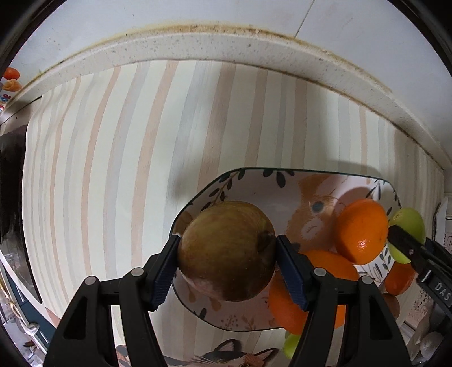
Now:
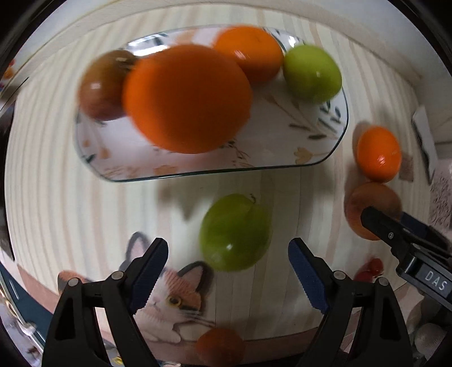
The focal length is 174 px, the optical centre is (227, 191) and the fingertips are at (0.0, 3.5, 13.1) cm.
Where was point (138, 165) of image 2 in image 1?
[252, 316]
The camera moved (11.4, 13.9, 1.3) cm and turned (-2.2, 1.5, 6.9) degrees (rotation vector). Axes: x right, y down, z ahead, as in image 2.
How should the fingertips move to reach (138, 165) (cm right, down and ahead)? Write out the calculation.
In image 1: (252, 316)
Lens distortion: too large to triangulate
Estimated depth ≈ 13.4 cm
Right of the camera ≈ -7.6 cm
Down from the camera ≈ -2.2 cm
From the fingertips = (right, down, depth) − fingertips = (-7.6, -2.2, 13.4) − (0.0, 3.5, 13.1) = (-7.6, -5.7, 0.3) cm
Between the fingers? no
